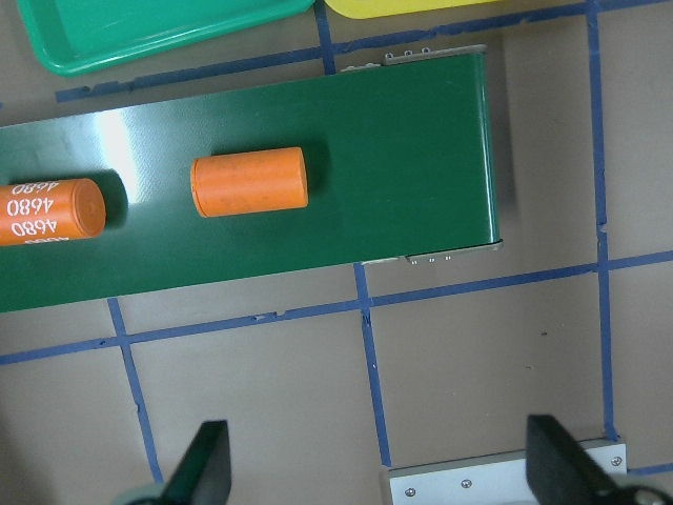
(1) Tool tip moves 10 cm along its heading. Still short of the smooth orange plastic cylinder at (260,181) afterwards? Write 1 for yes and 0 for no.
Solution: 1
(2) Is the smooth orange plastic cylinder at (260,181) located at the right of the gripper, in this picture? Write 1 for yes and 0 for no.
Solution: 0
